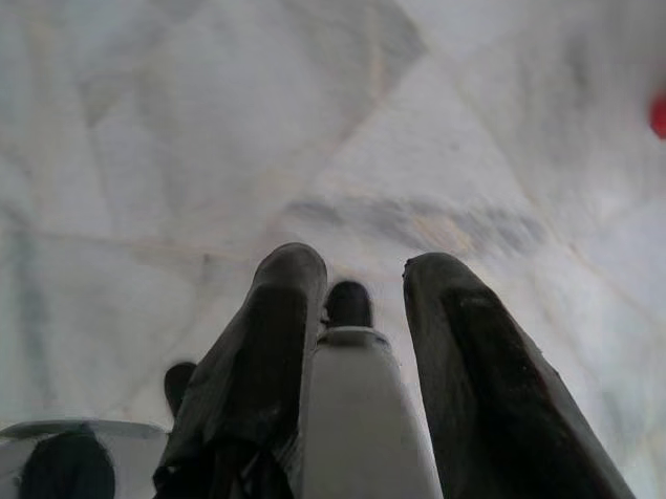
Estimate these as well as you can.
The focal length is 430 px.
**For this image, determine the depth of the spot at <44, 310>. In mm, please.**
686

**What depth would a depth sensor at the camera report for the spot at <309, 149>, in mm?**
660

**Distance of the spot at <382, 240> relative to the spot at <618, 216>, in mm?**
358

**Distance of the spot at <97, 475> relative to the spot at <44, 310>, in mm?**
502

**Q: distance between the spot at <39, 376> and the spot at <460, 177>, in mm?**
741

